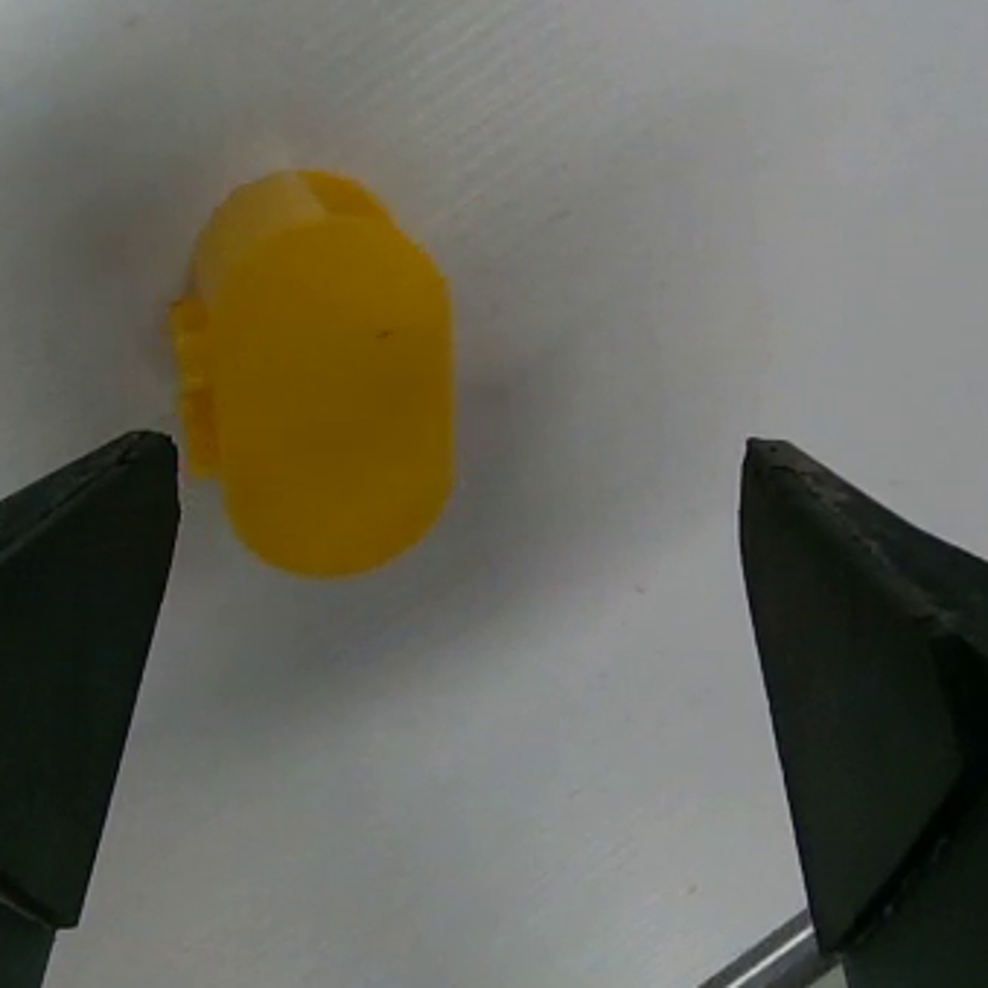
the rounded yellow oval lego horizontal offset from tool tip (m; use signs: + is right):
-0.023
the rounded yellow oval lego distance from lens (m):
0.177
